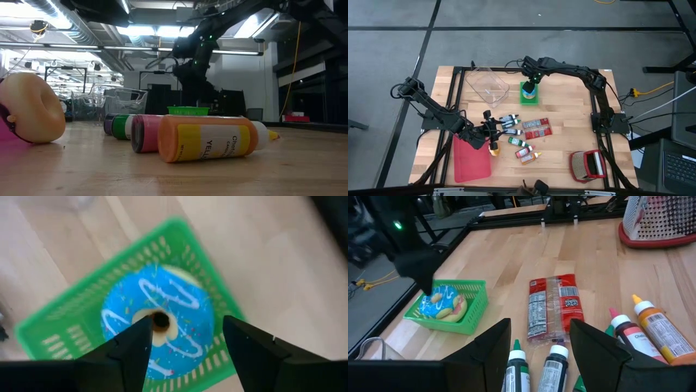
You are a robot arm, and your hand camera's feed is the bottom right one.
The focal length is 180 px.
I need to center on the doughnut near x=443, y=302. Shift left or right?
left
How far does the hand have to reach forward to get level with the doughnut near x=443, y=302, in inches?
9.1
